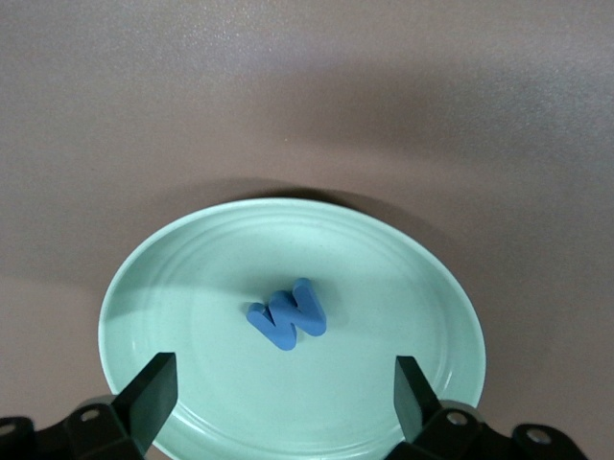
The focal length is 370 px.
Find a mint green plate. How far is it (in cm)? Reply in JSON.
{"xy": [256, 402], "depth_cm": 23.4}
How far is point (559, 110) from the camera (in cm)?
15.9
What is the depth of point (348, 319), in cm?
20.5
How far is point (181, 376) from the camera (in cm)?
22.6
